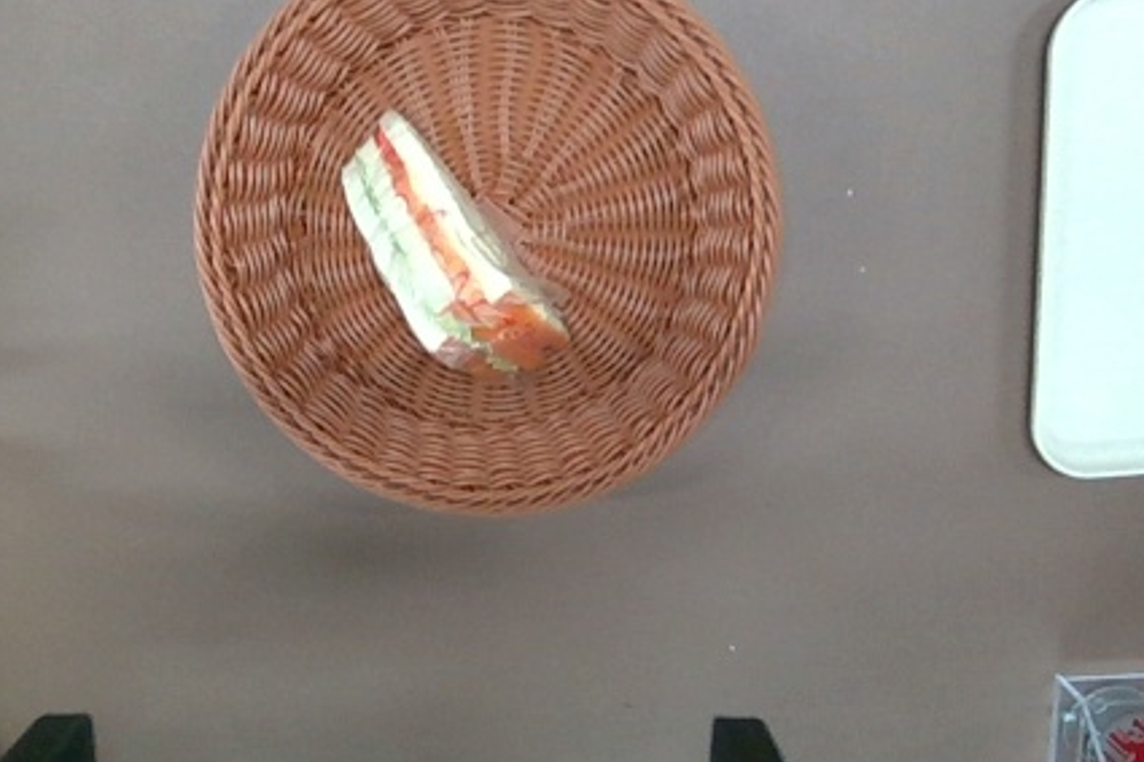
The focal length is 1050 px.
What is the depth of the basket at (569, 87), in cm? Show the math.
Physical size ≈ 28.9 cm
Edges: (195, 219), (779, 219)
Size in the image = 779 − 195 = 584 px
Distance = focal length × physical size / size in the image = 1050 × 28.9 / 584 = 52.0 cm
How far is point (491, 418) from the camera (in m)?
0.586
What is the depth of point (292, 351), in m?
0.564
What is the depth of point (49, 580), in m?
0.638
